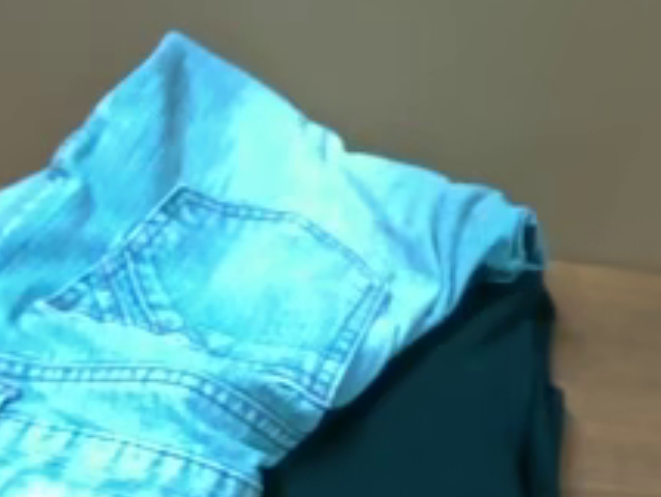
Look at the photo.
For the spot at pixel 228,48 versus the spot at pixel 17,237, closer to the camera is the spot at pixel 17,237.
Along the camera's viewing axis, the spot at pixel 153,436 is 38.0 centimeters out.
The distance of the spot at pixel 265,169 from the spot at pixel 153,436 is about 19.4 centimeters.
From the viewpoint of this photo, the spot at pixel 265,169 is 53.7 centimeters away.
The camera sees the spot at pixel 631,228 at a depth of 62.2 centimeters.
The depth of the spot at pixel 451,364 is 44.6 centimeters.
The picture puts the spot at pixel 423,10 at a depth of 57.5 centimeters.
